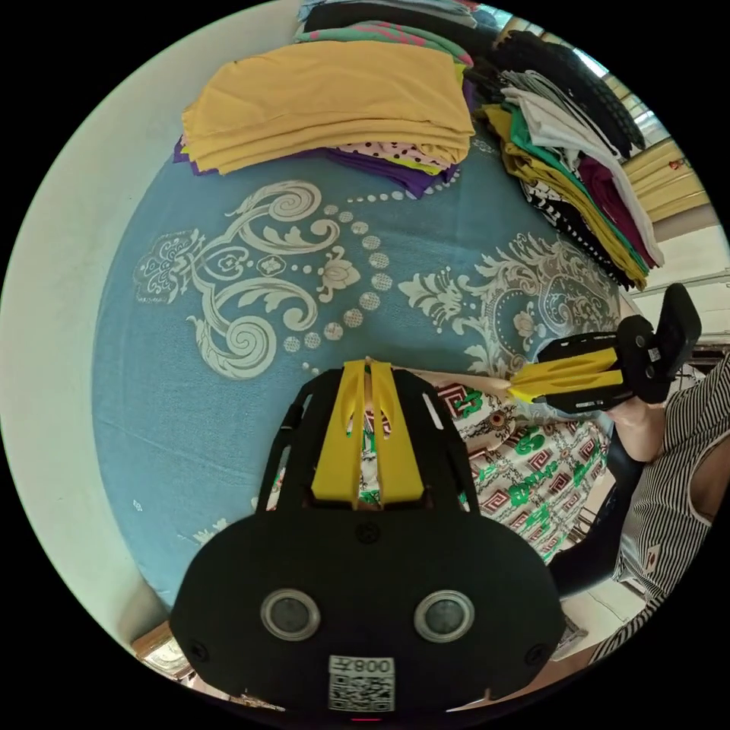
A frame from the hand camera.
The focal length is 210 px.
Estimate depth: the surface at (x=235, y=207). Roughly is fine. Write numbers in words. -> twenty-four centimetres
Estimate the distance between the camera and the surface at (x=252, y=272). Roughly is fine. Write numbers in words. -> twenty-five centimetres
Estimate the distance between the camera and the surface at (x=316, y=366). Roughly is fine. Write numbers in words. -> twenty-seven centimetres
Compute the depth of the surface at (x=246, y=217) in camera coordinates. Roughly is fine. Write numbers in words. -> twenty-five centimetres
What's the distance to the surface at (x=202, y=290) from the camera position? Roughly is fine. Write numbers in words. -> twenty-four centimetres
